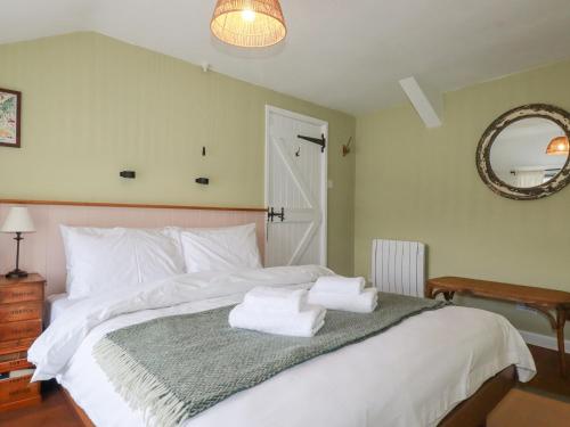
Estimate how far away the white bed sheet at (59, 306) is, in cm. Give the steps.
Endpoints: (45, 326), (76, 299)
True size ≈ 24.6 cm
Size in pixels = √((76 - 45)² + (326 - 299)²) = 41 px
Focal length ≈ 360 px
Distance from the camera = focal length · true size / size in pixels = 360 · 24.6 / 41 = 216.0 cm
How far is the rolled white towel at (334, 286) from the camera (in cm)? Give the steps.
Endpoints: (313, 284), (365, 285)
True size ≈ 28.6 cm
Size in pixels = √((365 - 313)² + (285 - 284)²) = 52 px
Distance from the camera = focal length · true size / size in pixels = 360 · 28.6 / 52 = 198.0 cm
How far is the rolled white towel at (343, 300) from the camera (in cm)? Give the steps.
Endpoints: (308, 300), (377, 300)
True size ≈ 37.2 cm
Size in pixels = 377 - 308 = 69 px
Distance from the camera = focal length · true size / size in pixels = 360 · 37.2 / 69 = 194.1 cm
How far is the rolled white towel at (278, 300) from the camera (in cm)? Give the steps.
Endpoints: (243, 297), (306, 301)
True size ≈ 27.5 cm
Size in pixels = √((306 - 243)² + (301 - 297)²) = 63 px
Distance from the camera = focal length · true size / size in pixels = 360 · 27.5 / 63 = 157.1 cm
